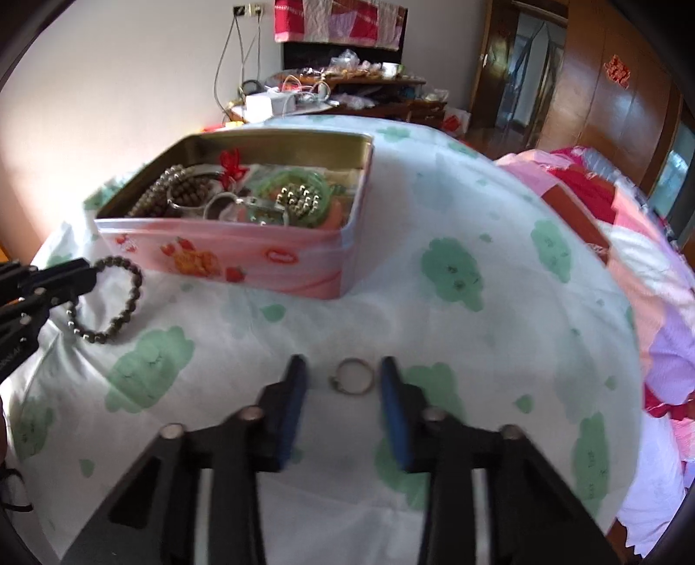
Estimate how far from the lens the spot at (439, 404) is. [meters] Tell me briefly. From where the picture was taken, the spot at (439, 404) is about 0.114 meters away.
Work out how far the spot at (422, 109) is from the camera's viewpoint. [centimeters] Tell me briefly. The estimated depth of the spot at (422, 109) from the camera is 140.6 centimeters.
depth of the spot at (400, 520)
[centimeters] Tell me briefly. The spot at (400, 520) has a depth from the camera of 8.0 centimeters.
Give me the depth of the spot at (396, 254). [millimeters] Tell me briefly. Relative to the camera, the spot at (396, 254) sits at a depth of 174 millimeters.
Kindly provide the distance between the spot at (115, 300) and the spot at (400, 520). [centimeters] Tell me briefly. The spot at (115, 300) and the spot at (400, 520) sit about 21.6 centimeters from each other.
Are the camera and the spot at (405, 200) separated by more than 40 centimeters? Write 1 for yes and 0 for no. 0
